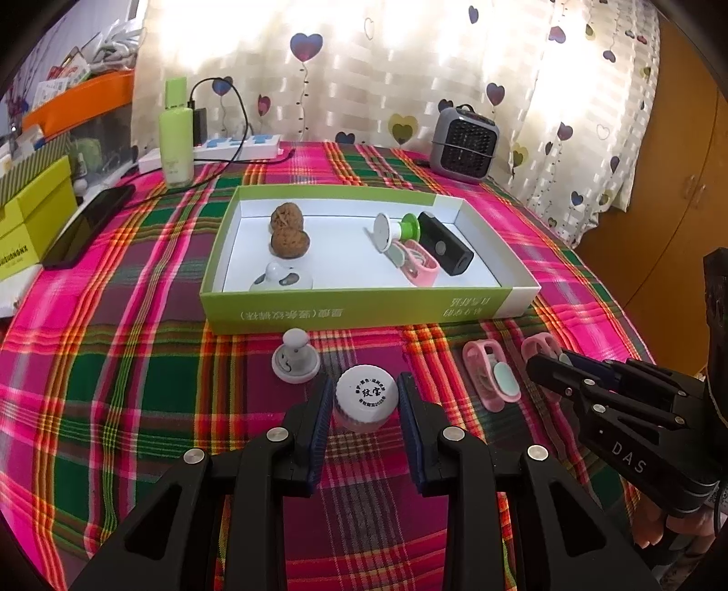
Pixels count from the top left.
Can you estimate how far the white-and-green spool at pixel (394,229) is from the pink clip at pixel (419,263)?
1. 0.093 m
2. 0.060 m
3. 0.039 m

3

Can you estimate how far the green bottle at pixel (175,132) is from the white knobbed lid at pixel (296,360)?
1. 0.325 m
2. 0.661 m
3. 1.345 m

1

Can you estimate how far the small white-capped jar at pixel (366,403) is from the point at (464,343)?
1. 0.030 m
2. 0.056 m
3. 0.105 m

3

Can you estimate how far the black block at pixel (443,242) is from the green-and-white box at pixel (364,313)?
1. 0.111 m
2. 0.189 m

1

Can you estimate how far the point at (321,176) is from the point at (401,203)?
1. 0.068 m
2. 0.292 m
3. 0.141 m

3

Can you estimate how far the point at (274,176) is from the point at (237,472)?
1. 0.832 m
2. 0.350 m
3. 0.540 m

2

